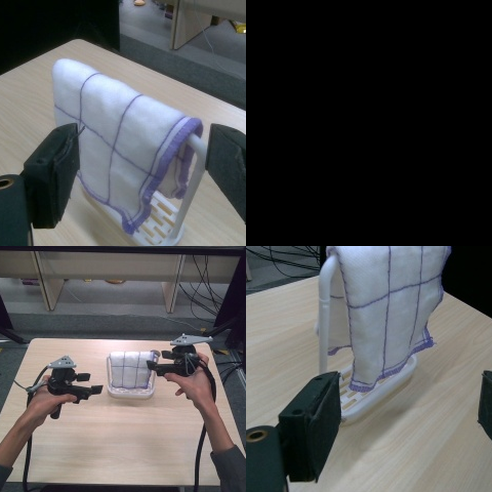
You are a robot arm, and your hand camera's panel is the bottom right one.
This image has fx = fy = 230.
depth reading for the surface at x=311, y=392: 3 inches
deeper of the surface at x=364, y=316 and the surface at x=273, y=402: the surface at x=273, y=402
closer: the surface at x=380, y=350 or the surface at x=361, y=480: the surface at x=380, y=350
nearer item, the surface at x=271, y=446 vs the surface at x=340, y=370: the surface at x=271, y=446
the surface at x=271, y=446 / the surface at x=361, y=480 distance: 8 inches
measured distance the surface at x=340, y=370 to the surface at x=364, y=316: 7 inches
